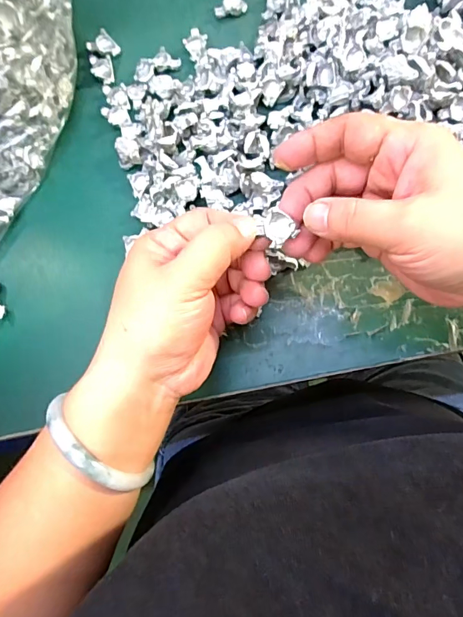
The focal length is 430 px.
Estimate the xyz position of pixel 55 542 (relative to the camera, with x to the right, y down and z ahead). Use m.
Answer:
(-0.089, 0.120, 0.211)

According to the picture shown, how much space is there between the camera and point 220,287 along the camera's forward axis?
258mm

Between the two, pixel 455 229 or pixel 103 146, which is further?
pixel 103 146

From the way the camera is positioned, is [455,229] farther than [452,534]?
Yes

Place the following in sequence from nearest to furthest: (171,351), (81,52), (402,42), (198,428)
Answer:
1. (171,351)
2. (402,42)
3. (81,52)
4. (198,428)

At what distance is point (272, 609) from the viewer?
0.449 feet

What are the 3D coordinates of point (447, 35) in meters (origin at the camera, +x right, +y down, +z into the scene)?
(0.147, -0.183, 0.302)

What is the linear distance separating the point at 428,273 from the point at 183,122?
210 millimetres

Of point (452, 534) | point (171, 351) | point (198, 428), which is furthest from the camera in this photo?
point (198, 428)

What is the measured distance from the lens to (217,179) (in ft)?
1.019

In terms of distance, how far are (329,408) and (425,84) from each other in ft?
0.795

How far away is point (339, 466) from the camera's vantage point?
0.205m

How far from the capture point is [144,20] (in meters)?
0.367

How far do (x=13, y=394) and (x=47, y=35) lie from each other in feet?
0.824

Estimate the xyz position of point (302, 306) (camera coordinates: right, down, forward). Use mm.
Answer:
(49, 0, 293)

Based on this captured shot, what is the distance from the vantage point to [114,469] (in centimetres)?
21.2

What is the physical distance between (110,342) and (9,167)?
19.5 cm

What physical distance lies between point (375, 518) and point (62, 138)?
34.2 cm

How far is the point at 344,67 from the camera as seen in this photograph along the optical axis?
30.3cm

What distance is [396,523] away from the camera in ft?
0.517

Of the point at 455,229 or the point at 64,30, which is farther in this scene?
the point at 64,30

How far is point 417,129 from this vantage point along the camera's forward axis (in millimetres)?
198

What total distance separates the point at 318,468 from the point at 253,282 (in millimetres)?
104
